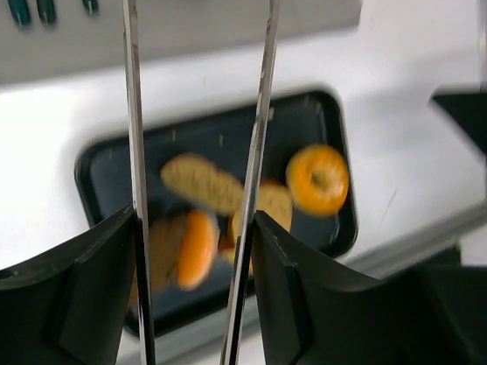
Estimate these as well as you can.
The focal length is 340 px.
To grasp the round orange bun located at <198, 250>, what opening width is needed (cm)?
3.9
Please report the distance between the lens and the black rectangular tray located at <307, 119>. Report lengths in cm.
45.6
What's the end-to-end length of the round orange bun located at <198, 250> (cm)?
8.6
